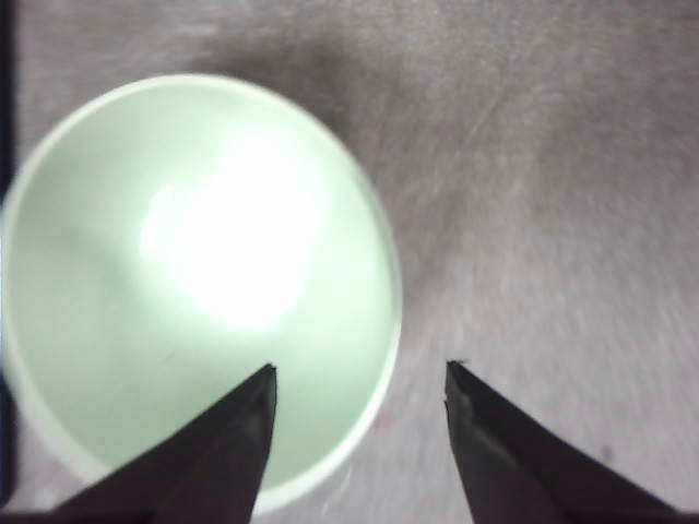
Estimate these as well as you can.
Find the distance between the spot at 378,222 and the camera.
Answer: 14.4 centimetres
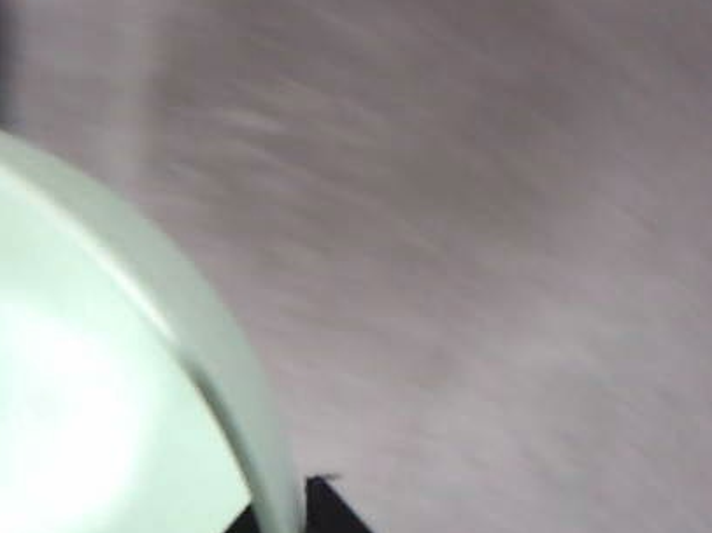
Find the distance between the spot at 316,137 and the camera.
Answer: 25.7 centimetres
